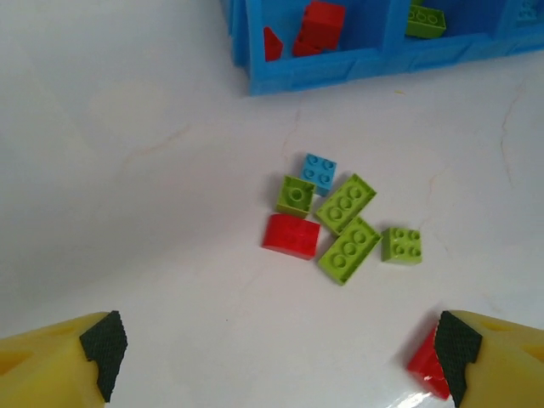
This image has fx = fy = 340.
If someone pokes the left side of the red sloped lego at <291, 235> from the camera's perspective, does it slide closer or farther with respect to the green lego at <401, 246>?
Answer: Closer
Would the green lego at <401, 246> survive a crop that discards everything to the left of the gripper?
Answer: Yes
